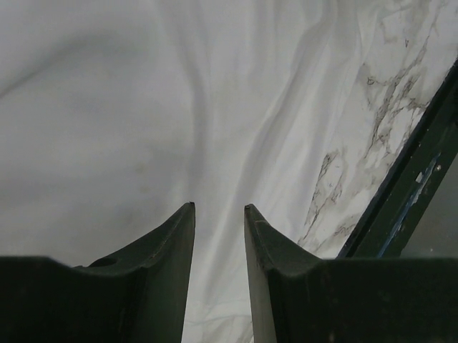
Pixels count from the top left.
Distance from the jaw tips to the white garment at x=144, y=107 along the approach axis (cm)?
That'd be 4.7 cm.
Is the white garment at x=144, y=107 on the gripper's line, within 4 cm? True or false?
false
